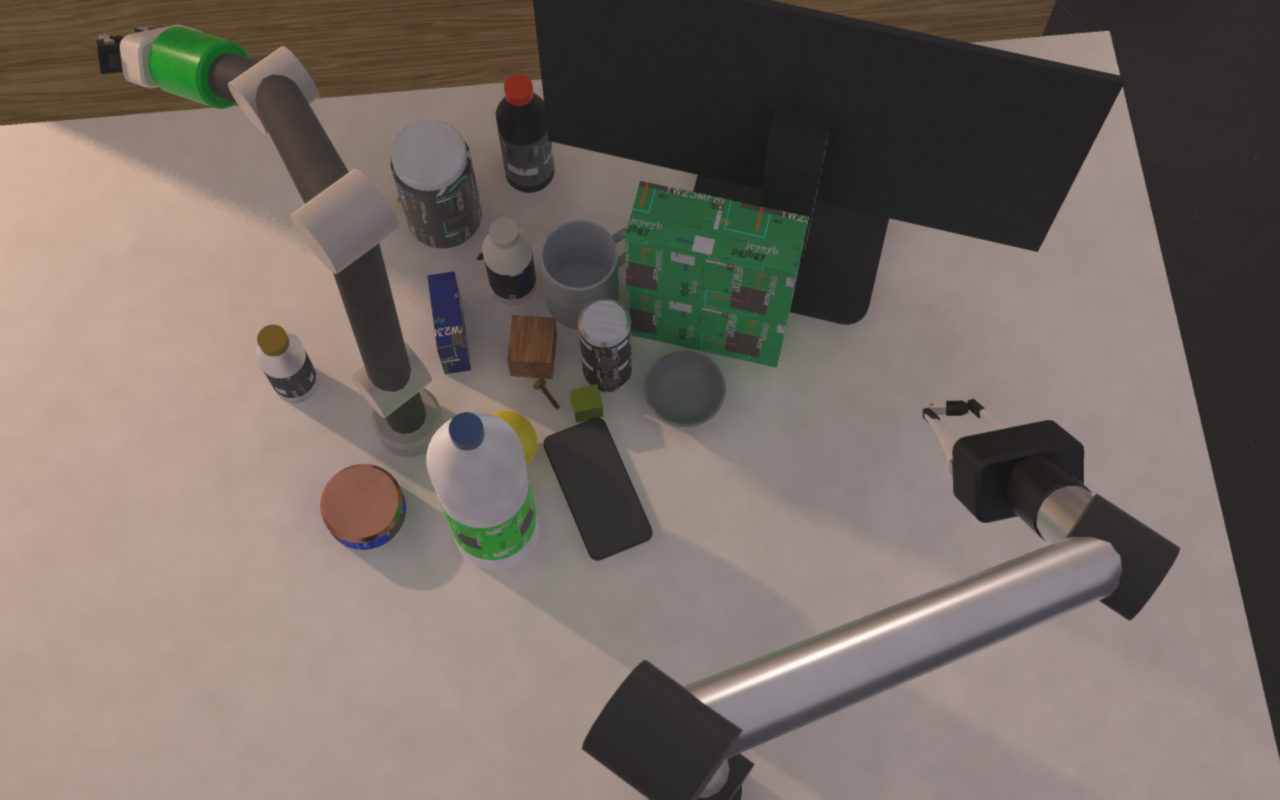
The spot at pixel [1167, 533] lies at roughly 1.69 meters from the camera.
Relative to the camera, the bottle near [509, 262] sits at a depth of 1.70 meters.
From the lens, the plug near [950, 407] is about 1.43 meters away.
